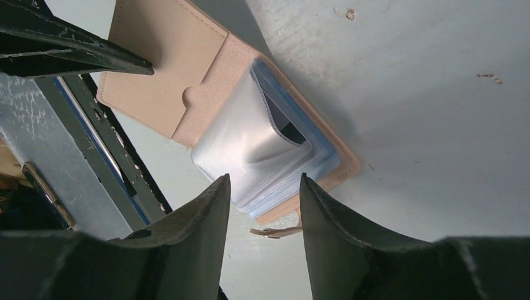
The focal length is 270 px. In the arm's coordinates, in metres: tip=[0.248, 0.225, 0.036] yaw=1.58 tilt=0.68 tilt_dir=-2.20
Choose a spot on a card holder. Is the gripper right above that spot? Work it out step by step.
Card holder: at (201, 59)
Where the gripper would land: (277, 169)
Offset right in the picture ~ -0.053 m
Offset up in the picture ~ 0.057 m
Picture right, in the arm's axes = (cos(yaw), sin(yaw)) = (cos(1.58), sin(1.58)) = (-0.009, 1.000)
Picture up, in the arm's axes = (-sin(yaw), cos(yaw)) = (-1.000, -0.009)
Move = offset right * picture right + offset up * picture up = -0.053 * (-0.009, 1.000) + 0.057 * (-1.000, -0.009) = (-0.057, -0.054) m
New position = tip + move = (0.248, 0.225) + (-0.057, -0.054) = (0.191, 0.171) m
Distance to move = sqrt((-0.057)**2 + (-0.054)**2) = 0.079 m
Lined up (within 0.02 m)? 0.079 >= 0.02, so no
